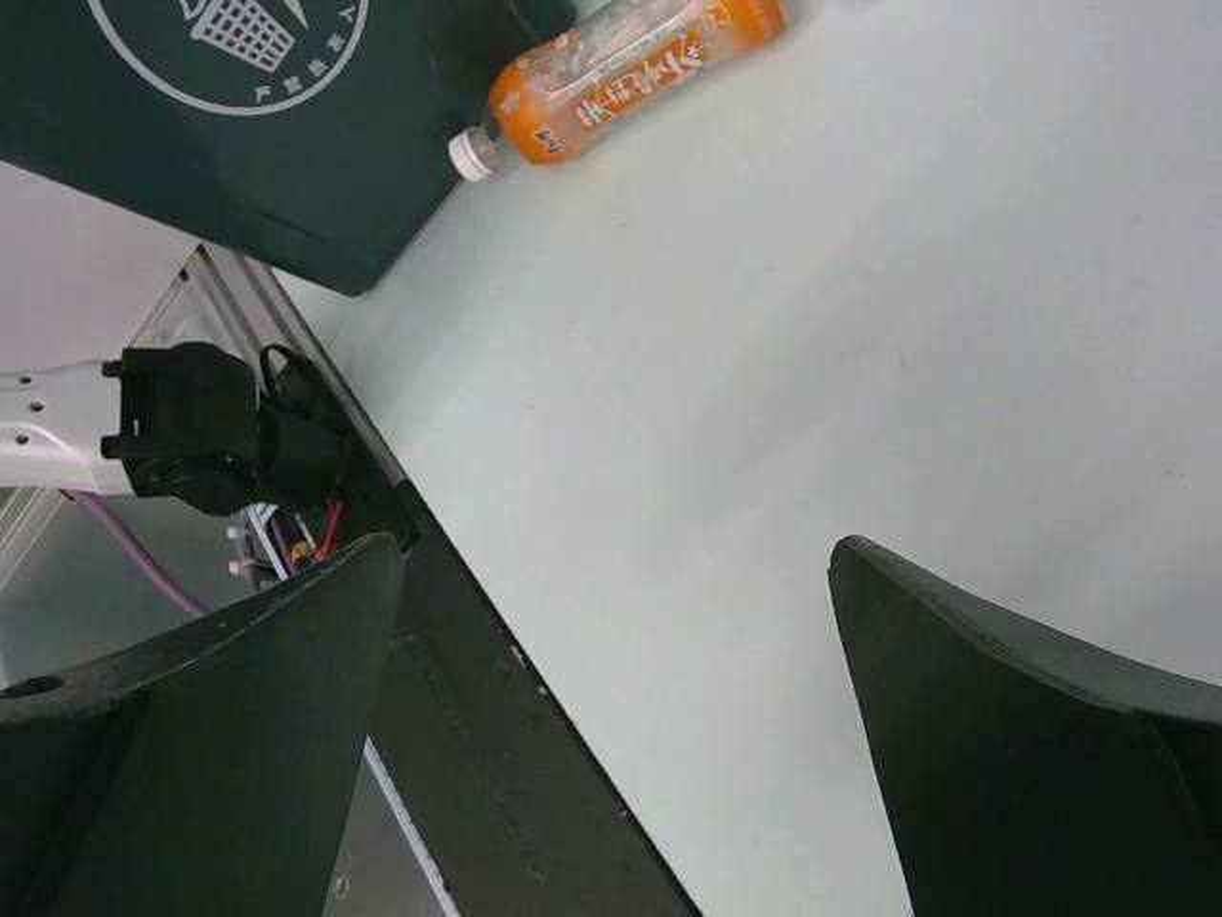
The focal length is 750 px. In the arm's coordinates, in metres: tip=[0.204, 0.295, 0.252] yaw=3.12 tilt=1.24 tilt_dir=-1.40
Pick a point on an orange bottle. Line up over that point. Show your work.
Orange bottle: at (569, 86)
Spot straight below the gripper: (862, 628)
Gap right in the picture ≈ -0.118 m
Gap up in the picture ≈ 0.304 m
Picture right, in the arm's axes = (cos(yaw), sin(yaw)) = (cos(3.12), sin(3.12)) = (-1.000, 0.022)
Picture up, in the arm's axes = (-sin(yaw), cos(yaw)) = (-0.022, -1.000)
Move = gap right × picture right + gap up × picture up = -0.118 × (-1.000, 0.022) + 0.304 × (-0.022, -1.000) = (0.111, -0.307) m
Target = tip + move = (0.204, 0.295) + (0.111, -0.307) = (0.315, -0.012) m
Length of the move = √(0.111² + (-0.307)²) = 0.326 m
Lined up before the move (within 0.02 m)? 0.326 ≥ 0.02, so no
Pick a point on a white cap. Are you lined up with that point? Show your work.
White cap: at (472, 144)
Spot straight below the gripper: (862, 628)
Gap right in the picture ≈ -0.197 m
Gap up in the picture ≈ 0.304 m
Picture right, in the arm's axes = (cos(yaw), sin(yaw)) = (cos(3.12), sin(3.12)) = (-1.000, 0.022)
Picture up, in the arm's axes = (-sin(yaw), cos(yaw)) = (-0.022, -1.000)
Move = gap right × picture right + gap up × picture up = -0.197 × (-1.000, 0.022) + 0.304 × (-0.022, -1.000) = (0.190, -0.308) m
Target = tip + move = (0.204, 0.295) + (0.190, -0.308) = (0.394, -0.013) m
Length of the move = √(0.190² + (-0.308)²) = 0.362 m
Lined up (within 0.02 m)? 0.362 ≥ 0.02, so no
